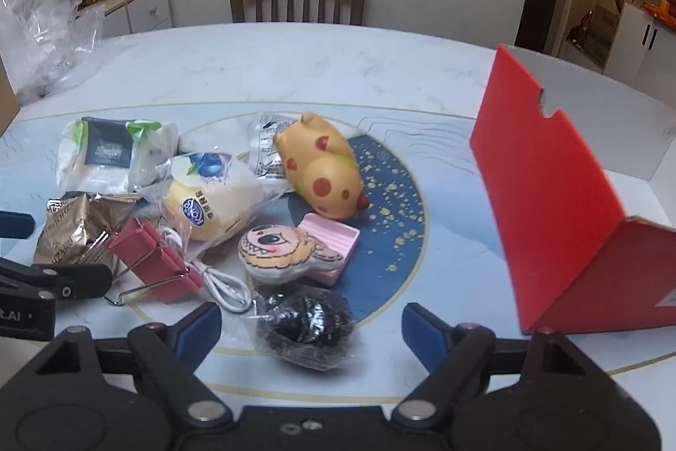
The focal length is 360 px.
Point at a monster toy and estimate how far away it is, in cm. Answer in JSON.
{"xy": [281, 254], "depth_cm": 18.0}
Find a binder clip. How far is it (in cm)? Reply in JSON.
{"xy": [154, 261], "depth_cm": 18.6}
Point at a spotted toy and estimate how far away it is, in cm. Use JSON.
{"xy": [321, 173], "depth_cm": 22.6}
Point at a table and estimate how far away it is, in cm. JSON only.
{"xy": [274, 55], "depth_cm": 45.8}
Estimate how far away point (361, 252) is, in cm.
23.6
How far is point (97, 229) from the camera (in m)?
0.195
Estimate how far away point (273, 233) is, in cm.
19.4
